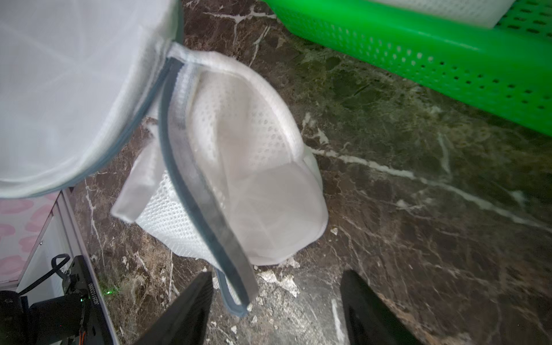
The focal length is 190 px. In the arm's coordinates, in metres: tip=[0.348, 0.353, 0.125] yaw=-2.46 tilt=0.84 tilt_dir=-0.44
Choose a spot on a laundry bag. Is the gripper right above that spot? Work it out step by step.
Laundry bag: pixel (187, 86)
Going straight down, the gripper lands at: (323, 257)
Offset right in the image ~ -0.025 m
Offset up in the image ~ 0.083 m
Image right, in the arm's axes = (cos(yaw), sin(yaw)) = (cos(-2.46), sin(-2.46)) = (-0.777, -0.630)
Image up, in the arm's axes = (-sin(yaw), cos(yaw)) = (0.630, -0.777)
Move = offset right * image right + offset up * image up = -0.025 * (-0.777, -0.630) + 0.083 * (0.630, -0.777) = (0.072, -0.049) m
New position = tip + move = (0.348, 0.353) + (0.072, -0.049) = (0.420, 0.304) m
Distance to move = sqrt(0.072**2 + (-0.049)**2) = 0.087 m
Lined up (within 0.02 m)? 0.087 >= 0.02, so no
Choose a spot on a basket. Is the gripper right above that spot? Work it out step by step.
Basket: pixel (489, 67)
Going straight down, the gripper lands at: (323, 257)
Offset right in the image ~ 0.100 m
Offset up in the image ~ 0.090 m
Image right, in the arm's axes = (cos(yaw), sin(yaw)) = (cos(-2.46), sin(-2.46)) = (-0.777, -0.630)
Image up, in the arm's axes = (-sin(yaw), cos(yaw)) = (0.630, -0.777)
Move = offset right * image right + offset up * image up = 0.100 * (-0.777, -0.630) + 0.090 * (0.630, -0.777) = (-0.021, -0.133) m
New position = tip + move = (0.348, 0.353) + (-0.021, -0.133) = (0.327, 0.220) m
Distance to move = sqrt((-0.021)**2 + (-0.133)**2) = 0.135 m
Lined up (within 0.02 m)? 0.135 >= 0.02, so no
